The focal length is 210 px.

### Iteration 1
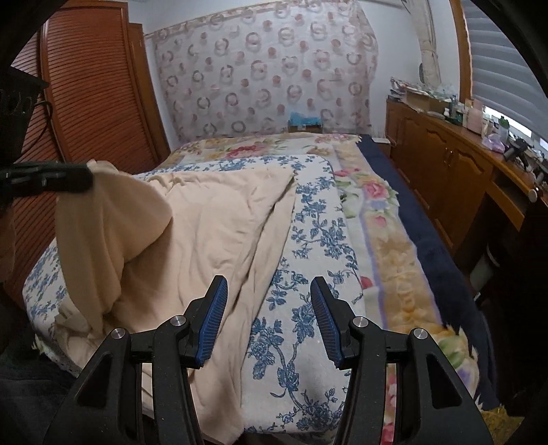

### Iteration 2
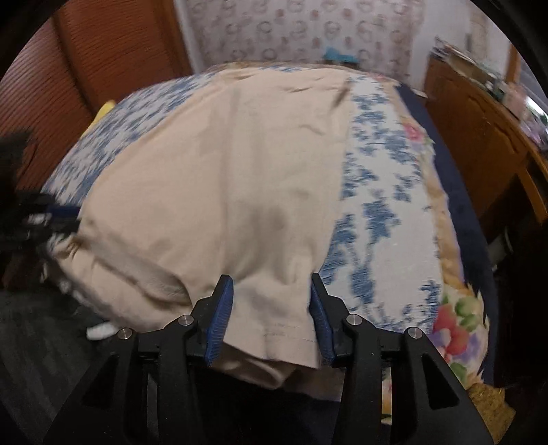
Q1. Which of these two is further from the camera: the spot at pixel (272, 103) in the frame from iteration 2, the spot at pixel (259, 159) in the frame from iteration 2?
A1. The spot at pixel (272, 103) in the frame from iteration 2.

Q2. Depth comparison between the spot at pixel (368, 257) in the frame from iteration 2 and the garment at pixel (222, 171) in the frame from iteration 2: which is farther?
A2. The garment at pixel (222, 171) in the frame from iteration 2.

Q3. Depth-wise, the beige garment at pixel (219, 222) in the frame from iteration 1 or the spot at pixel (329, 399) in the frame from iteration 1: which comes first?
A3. The spot at pixel (329, 399) in the frame from iteration 1.

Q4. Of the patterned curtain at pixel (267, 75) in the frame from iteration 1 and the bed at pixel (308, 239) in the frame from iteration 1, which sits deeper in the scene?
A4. The patterned curtain.

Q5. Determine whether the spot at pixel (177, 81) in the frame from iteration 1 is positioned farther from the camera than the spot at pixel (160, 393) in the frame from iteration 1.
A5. Yep.

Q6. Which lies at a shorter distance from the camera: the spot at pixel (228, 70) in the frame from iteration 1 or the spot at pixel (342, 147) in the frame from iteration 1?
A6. The spot at pixel (342, 147) in the frame from iteration 1.

